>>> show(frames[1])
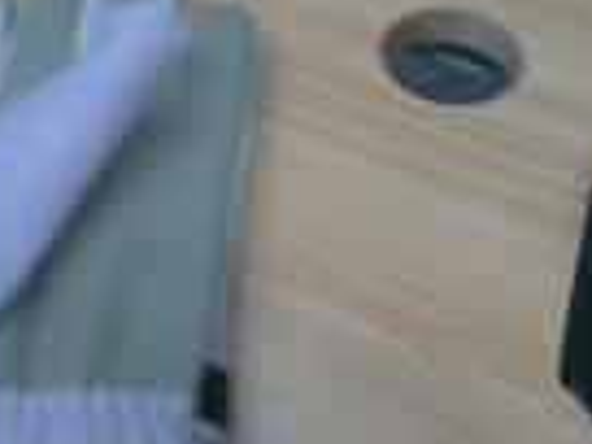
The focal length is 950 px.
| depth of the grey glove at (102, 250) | 0.263 metres |
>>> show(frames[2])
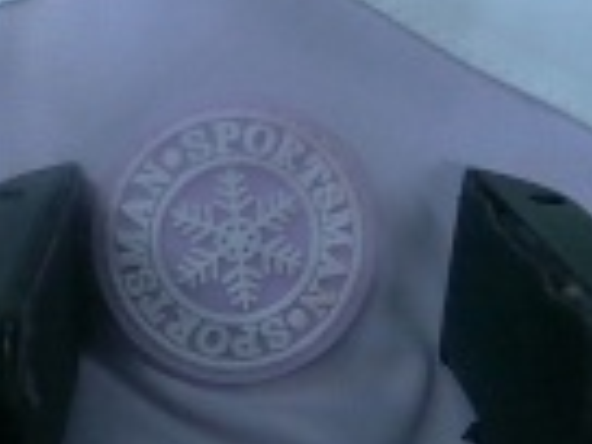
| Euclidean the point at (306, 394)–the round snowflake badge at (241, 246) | 0.016 metres |
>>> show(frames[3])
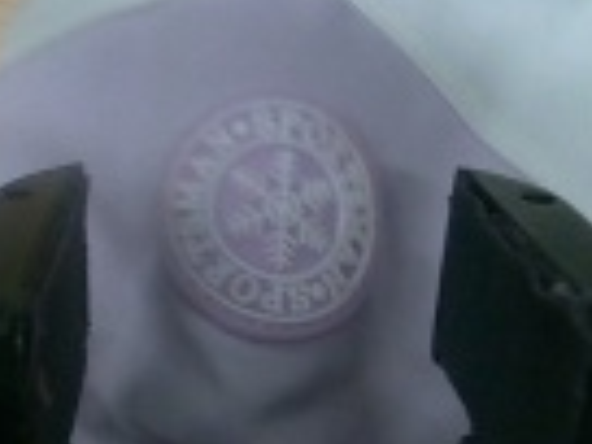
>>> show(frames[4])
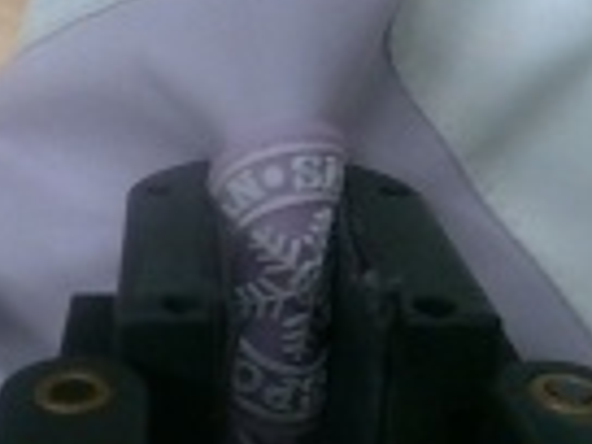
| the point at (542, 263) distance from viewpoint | 0.114 metres |
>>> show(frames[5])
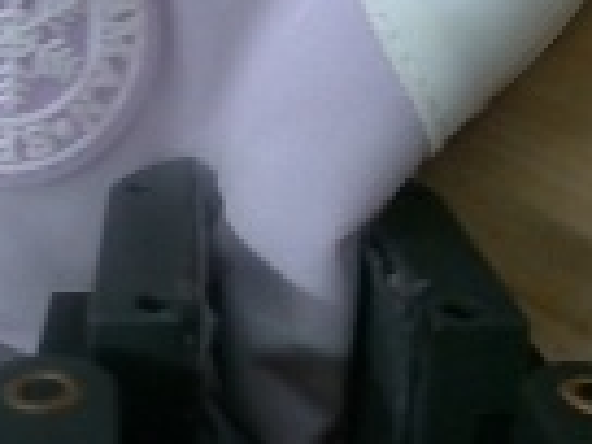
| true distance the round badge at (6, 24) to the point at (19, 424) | 0.043 metres |
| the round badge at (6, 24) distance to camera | 0.090 metres |
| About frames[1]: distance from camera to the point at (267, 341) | 0.273 metres |
